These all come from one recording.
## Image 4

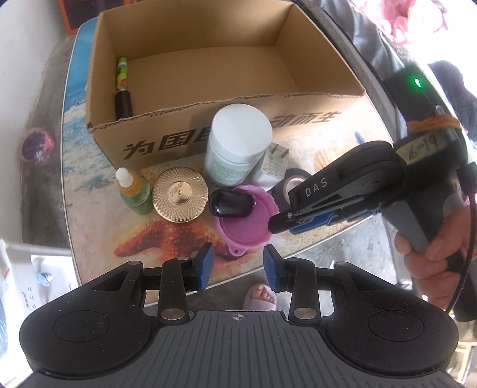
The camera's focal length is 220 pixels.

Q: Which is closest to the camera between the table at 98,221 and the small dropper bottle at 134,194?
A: The small dropper bottle.
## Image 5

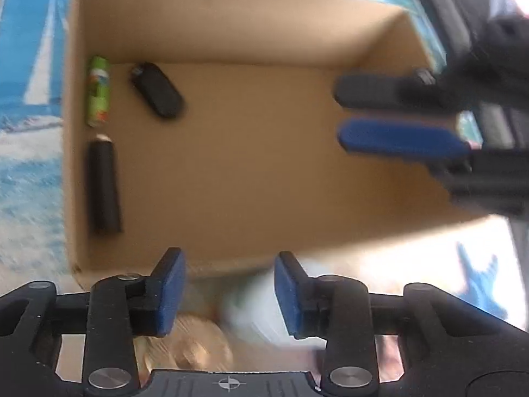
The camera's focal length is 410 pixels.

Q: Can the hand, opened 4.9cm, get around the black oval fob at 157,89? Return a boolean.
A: True
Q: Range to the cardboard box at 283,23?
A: ~35.2cm.
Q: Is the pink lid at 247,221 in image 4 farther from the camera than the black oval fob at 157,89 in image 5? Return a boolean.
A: False
